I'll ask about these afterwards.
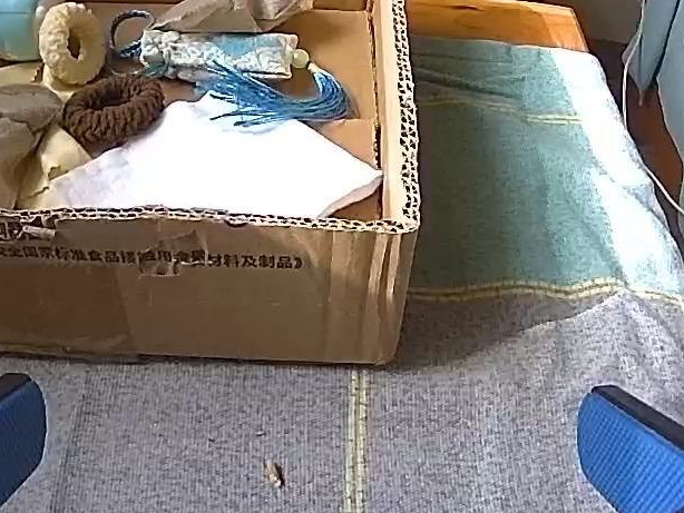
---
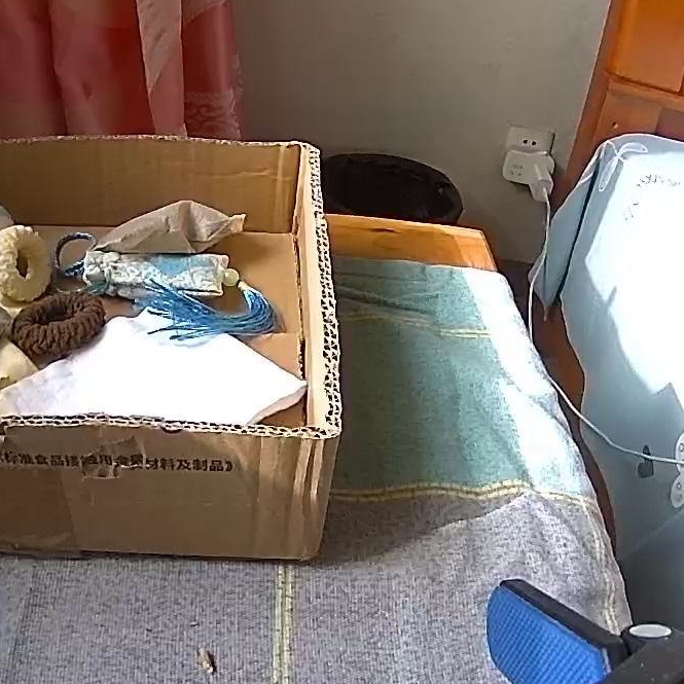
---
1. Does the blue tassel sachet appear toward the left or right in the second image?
left
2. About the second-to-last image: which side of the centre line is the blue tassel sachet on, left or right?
left
